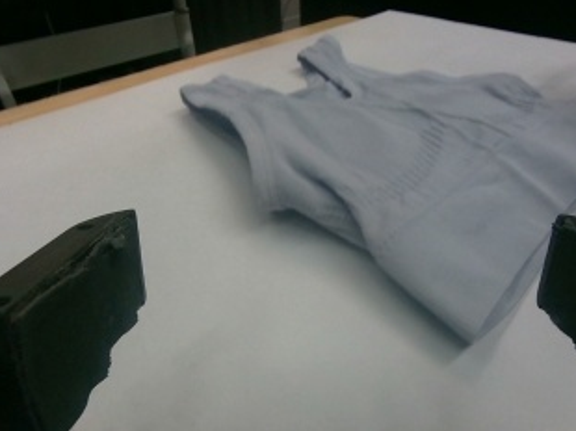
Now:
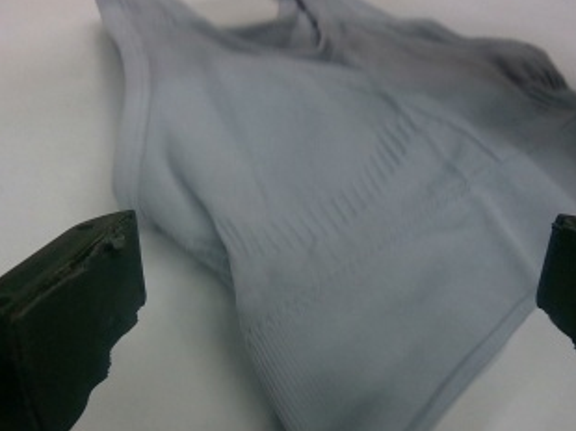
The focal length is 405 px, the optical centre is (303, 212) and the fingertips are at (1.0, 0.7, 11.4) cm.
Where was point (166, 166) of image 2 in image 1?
[288, 166]
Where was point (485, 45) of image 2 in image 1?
[472, 79]
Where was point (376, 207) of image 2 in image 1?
[434, 174]
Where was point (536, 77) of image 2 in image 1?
[517, 93]
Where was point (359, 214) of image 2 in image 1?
[424, 179]
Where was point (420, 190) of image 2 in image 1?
[461, 161]
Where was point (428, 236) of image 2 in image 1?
[476, 188]
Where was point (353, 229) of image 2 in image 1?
[424, 187]
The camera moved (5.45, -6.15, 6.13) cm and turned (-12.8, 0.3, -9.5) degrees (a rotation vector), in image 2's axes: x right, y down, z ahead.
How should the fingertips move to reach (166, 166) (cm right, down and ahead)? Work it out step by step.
Match in image 1: (288, 166)
Lens distortion: small
With the camera's turn undone = (288, 166) rotated by (12.8, -0.3, 9.5) degrees = (301, 69)
Disparity in x = 301 - 166 = 135 px
Pixels from centre = 301 - 303 = -2 px
Depth = (focal length * move right - pixels from centre * move ahead) / disparity = (405 * 5.45 - (-2) * 6.13) / 135 = (2207.25 - (-12.26)) / 135 = 2219.51 / 135 = 16.4 cm
Right of the camera = (x - centre x) * depth / focal length = (166 - 303) * 16.4 / 405 = -5.5 cm
Down from the camera = (y - centre y) * depth / focal length = (166 - 212) * 16.4 / 405 = -1.9 cm
Offset = (right, down, depth) - fingertips = (-5.5, -1.9, 16.4) - (1.0, 0.7, 11.4) = (-6.5, -2.6, 5.0) cm
Between the fingers? no
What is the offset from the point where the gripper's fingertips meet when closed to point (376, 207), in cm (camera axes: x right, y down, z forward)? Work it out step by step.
Match in image 1: (434, 174)
Lens distortion: small
With the camera's turn undone = (434, 174) rotated by (12.8, -0.3, 9.5) degrees = (449, 103)
Disparity in y = 103 - 207 = -104 px
Pixels from centre = 103 - 212 = -109 px
Depth = (focal length * move down - pixels from centre * move ahead) / disparity = (405 * (-6.15) - (-109) * 6.13) / (-104) = (-2490.75 - (-668.17)) / (-104) = -1822.58 / (-104) = 17.5 cm
Right of the camera = (x - centre x) * depth / focal length = (376 - 303) * 17.5 / 405 = 3.2 cm
Down from the camera = (y - centre y) * depth / focal length = (207 - 212) * 17.5 / 405 = -0.2 cm
Offset = (right, down, depth) - fingertips = (3.2, -0.2, 17.5) - (1.0, 0.7, 11.4) = (2.2, -0.9, 6.1) cm
Between the fingers? no
